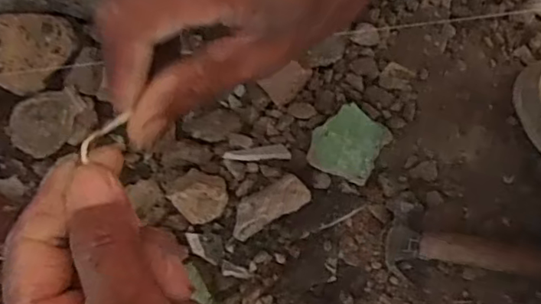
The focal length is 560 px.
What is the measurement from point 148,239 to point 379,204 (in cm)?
46.3

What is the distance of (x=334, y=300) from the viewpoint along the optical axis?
0.61 m

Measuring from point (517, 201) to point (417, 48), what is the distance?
0.22 metres

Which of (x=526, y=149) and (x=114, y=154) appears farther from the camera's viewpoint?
(x=526, y=149)

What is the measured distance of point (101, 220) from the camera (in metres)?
0.20

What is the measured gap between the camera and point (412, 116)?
0.66 m

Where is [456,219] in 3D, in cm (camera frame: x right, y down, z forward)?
(21.3, 7.7, 62.7)

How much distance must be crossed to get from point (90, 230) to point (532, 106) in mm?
566

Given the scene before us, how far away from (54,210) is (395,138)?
49.7cm

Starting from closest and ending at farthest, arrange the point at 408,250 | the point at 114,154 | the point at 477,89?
the point at 114,154, the point at 408,250, the point at 477,89

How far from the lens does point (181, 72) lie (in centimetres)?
21.7

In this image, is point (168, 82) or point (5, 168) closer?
point (168, 82)

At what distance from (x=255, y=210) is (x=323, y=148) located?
0.10 m

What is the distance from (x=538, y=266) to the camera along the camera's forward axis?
59.0cm

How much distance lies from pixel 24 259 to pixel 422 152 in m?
0.52

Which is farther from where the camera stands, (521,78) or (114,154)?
(521,78)

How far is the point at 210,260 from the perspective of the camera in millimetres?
625

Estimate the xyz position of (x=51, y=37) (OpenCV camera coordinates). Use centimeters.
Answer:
(-26.0, -13.6, 69.7)

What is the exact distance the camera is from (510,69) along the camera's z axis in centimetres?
66.7

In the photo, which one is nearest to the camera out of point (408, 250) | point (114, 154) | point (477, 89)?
point (114, 154)

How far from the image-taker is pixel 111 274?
187 millimetres

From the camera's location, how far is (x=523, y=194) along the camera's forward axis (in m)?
0.64

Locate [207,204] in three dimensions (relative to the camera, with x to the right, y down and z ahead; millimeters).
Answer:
(-68, 58, 618)
